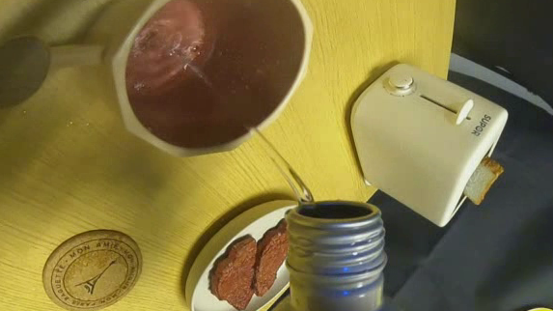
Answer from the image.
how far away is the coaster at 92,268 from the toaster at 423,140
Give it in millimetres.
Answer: 364 mm
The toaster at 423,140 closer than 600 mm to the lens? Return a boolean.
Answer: True
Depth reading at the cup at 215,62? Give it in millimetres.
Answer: 186 mm
